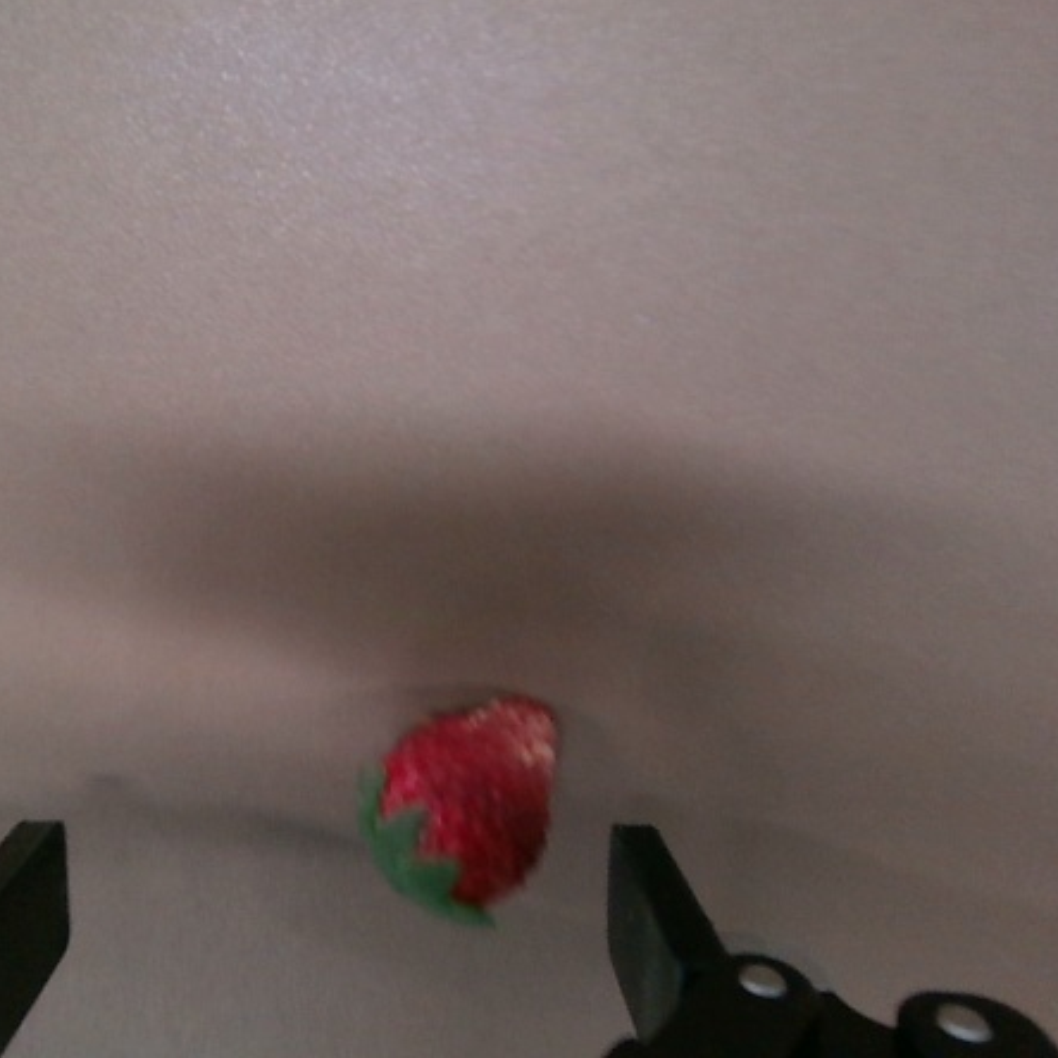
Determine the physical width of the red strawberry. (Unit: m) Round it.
0.03
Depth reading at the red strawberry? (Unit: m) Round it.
0.14
